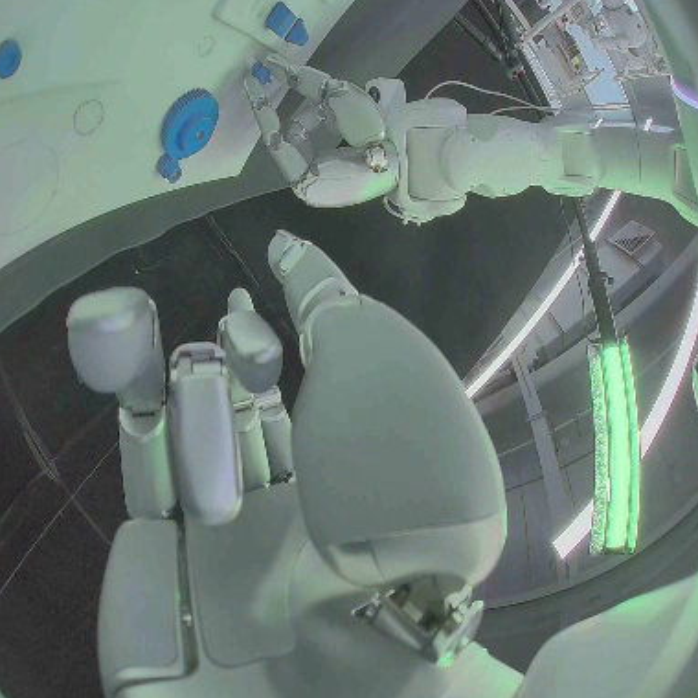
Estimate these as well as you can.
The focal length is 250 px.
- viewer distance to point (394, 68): 18.2 inches.
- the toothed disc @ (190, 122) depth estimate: 6.0 inches.
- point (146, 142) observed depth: 5.4 inches.
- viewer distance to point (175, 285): 25.0 inches.
